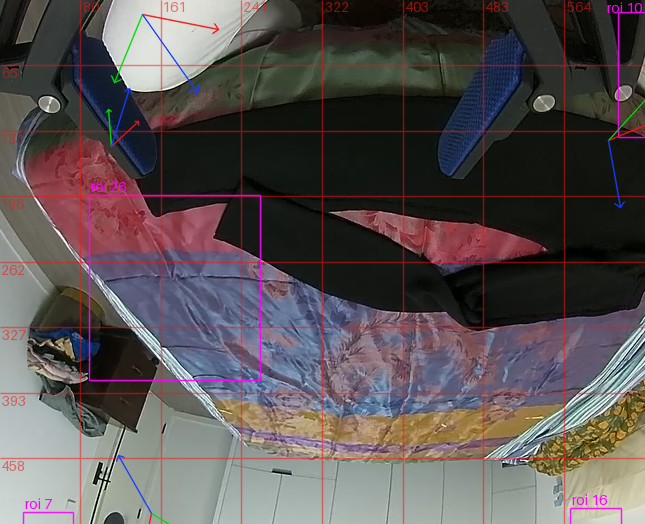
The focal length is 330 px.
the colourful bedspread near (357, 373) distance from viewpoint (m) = 0.772
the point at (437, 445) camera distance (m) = 1.240
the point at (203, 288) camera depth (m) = 0.605
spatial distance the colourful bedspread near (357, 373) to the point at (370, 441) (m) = 0.639
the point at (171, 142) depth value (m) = 0.371
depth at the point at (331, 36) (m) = 0.353
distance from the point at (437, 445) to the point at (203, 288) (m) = 1.226
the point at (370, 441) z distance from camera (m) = 1.206
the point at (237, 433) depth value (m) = 1.460
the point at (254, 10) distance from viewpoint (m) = 0.269
